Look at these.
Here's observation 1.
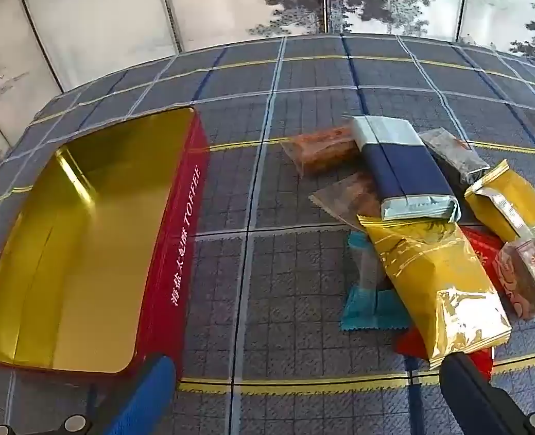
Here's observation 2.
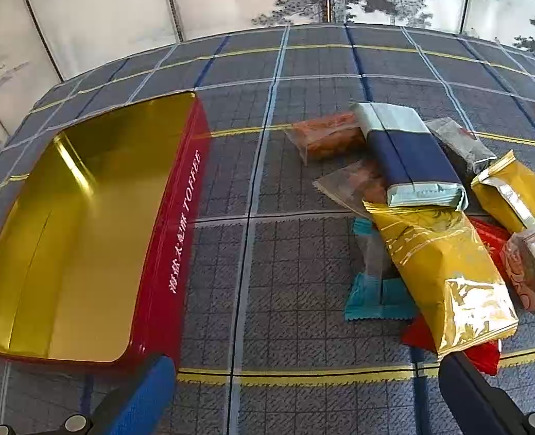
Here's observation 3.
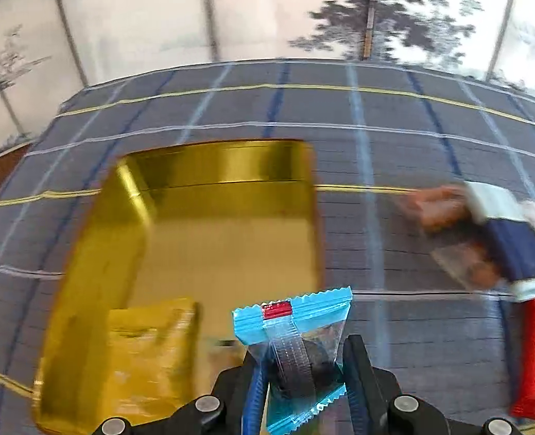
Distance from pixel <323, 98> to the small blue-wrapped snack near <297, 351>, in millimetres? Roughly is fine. 370 mm
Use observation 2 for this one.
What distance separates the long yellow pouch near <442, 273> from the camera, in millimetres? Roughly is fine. 131 mm
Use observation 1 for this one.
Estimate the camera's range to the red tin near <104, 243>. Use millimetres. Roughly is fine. 250 mm
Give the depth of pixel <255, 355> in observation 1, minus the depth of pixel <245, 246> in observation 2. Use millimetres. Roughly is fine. -40 mm
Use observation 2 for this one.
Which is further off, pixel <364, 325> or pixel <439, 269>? Pixel <364, 325>
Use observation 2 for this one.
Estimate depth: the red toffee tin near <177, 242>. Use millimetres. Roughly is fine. 191 mm
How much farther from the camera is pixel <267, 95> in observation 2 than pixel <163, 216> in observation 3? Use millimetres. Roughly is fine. 58 mm
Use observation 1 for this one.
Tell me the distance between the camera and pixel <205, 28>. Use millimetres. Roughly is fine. 902 mm
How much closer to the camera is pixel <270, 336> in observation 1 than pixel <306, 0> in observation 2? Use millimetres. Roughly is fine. 626 mm
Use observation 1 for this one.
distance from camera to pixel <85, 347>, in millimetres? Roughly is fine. 190 mm
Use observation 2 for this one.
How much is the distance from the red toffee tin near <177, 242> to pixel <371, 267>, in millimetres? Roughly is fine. 116 mm
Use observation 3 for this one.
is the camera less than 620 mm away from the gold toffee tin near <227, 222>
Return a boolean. True
